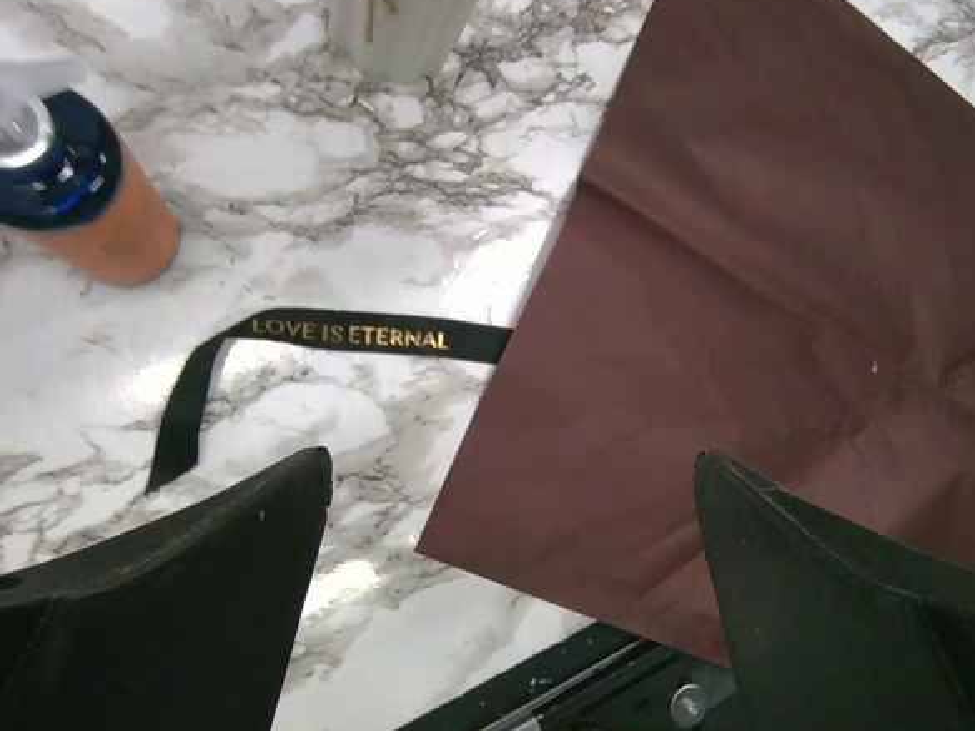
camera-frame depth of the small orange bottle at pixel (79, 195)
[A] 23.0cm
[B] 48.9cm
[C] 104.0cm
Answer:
A
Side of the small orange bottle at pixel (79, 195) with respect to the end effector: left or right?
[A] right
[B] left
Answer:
B
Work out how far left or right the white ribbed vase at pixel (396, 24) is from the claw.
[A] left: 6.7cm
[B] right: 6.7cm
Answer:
A
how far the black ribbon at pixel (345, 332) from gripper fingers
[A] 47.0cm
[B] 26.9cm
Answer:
B
